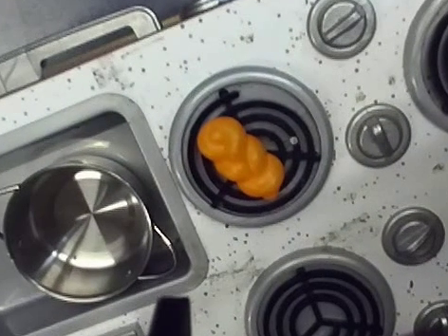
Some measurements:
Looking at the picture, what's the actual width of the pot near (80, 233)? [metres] 0.128 m
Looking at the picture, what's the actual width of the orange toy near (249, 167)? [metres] 0.038 m
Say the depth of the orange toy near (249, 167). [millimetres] 532 mm
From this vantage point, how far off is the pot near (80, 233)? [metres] 0.624 m
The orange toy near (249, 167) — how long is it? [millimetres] 77 mm
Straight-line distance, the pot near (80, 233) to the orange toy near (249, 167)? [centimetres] 18.5 cm
